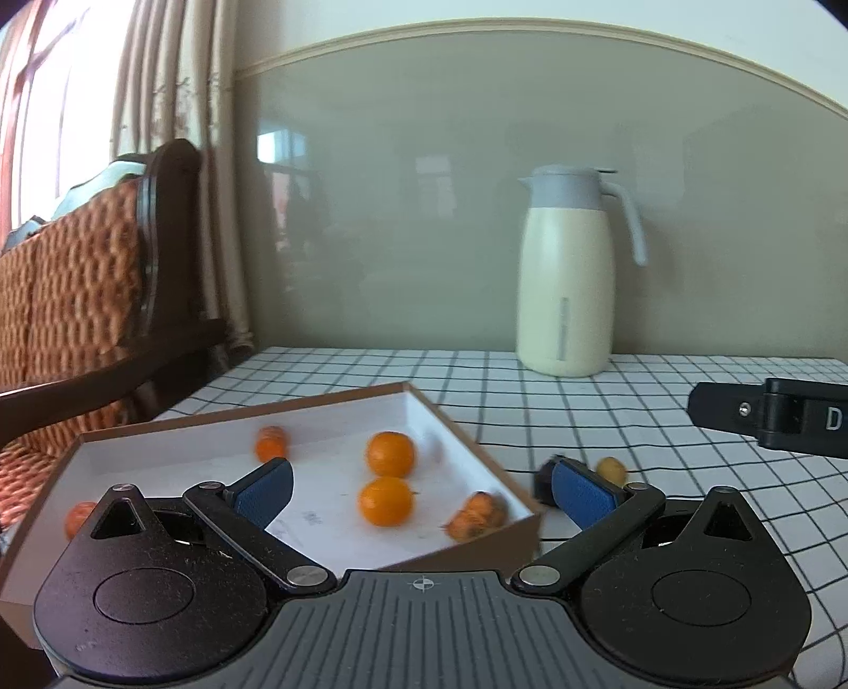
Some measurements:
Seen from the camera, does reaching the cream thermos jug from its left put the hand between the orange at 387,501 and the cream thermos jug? yes
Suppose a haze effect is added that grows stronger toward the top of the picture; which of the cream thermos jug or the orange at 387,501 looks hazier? the cream thermos jug
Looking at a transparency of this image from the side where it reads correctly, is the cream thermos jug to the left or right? right
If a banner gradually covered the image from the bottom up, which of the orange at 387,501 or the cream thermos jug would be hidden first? the orange
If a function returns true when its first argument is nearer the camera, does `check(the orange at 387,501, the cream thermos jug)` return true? yes
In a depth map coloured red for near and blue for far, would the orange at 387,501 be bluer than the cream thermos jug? no
